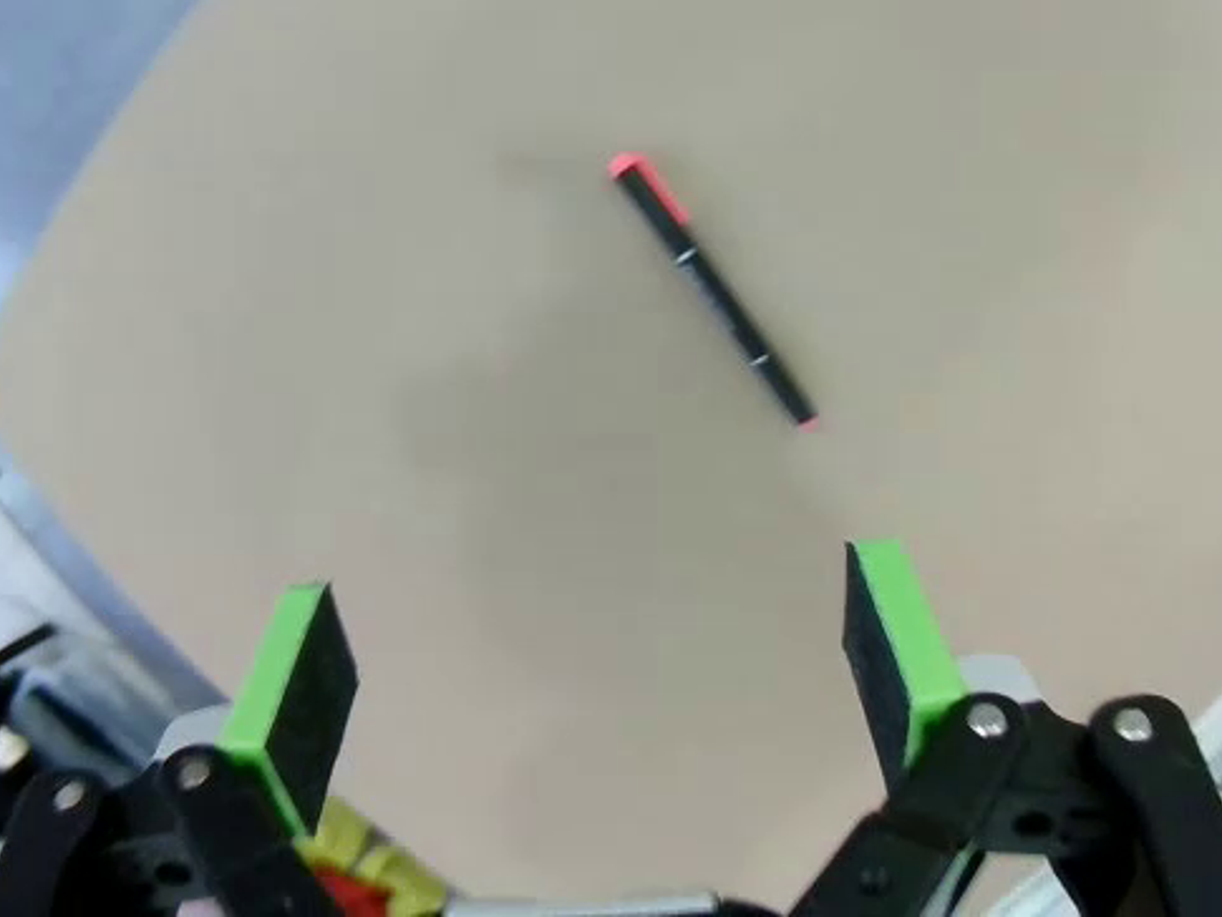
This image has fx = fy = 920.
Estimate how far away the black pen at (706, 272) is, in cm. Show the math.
Actual span ≈ 13.6 cm
Endpoints: (619, 153), (815, 422)
Apparent span = √((815 − 619)² + (422 − 153)²) = 333 px
Distance from the camera = focal length × actual span ÷ apparent span = 920 × 13.6 ÷ 333 = 37.6 cm
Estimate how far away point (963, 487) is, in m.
0.370
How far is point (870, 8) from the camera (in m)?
0.357
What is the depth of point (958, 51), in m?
0.354
